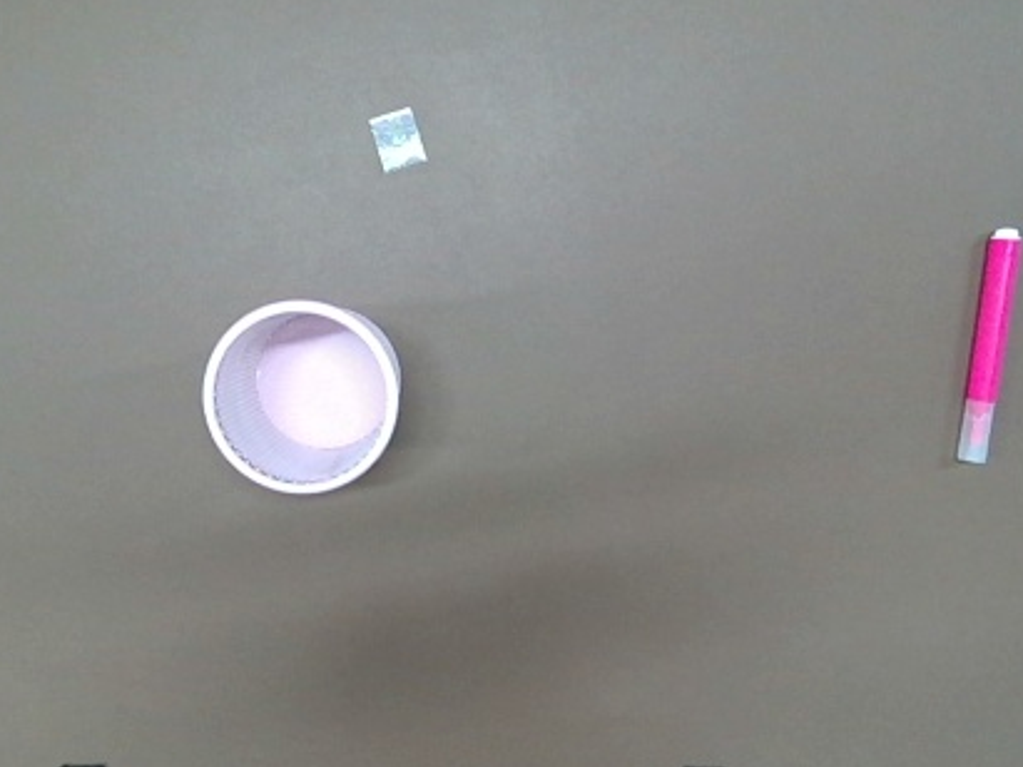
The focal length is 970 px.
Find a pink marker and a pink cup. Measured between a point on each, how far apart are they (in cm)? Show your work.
Pink marker: pixel (996, 339), depth ~ 53.4 cm
Pink cup: pixel (302, 394), depth ~ 53.4 cm
Difference across the image ~ 38.7 cm
Depth difference = 53.4 - 53.4 = 0.0 cm
Total distance = sqrt(difference across the image**2 + depth difference**2) = sqrt(38.7**2 + 0.0**2) = 38.7 cm
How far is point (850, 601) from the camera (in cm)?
56.6
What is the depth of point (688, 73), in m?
0.518
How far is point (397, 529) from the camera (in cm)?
55.4
